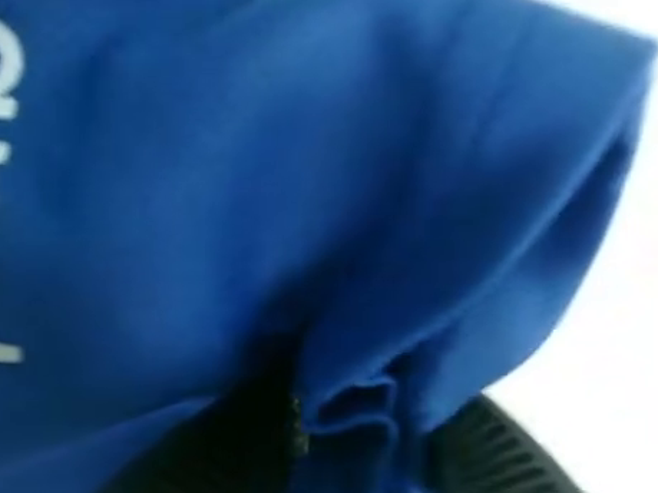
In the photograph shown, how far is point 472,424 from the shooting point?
107mm

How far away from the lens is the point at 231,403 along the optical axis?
0.373ft

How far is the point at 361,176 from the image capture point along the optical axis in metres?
0.114

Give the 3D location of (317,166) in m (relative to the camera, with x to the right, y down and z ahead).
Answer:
(-0.002, -0.014, 0.113)

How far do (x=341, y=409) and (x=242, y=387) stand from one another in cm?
1.9

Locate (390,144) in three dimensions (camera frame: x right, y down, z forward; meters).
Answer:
(0.011, -0.018, 0.111)

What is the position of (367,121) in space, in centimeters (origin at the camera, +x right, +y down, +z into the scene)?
(0.7, -2.1, 11.1)

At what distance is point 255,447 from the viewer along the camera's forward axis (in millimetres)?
102

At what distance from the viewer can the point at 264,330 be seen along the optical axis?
4.95 inches

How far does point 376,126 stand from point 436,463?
0.185 feet

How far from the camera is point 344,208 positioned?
11.6 cm

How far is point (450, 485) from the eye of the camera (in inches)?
3.60

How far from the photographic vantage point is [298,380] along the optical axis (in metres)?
0.120

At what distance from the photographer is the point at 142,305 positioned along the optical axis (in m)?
0.119
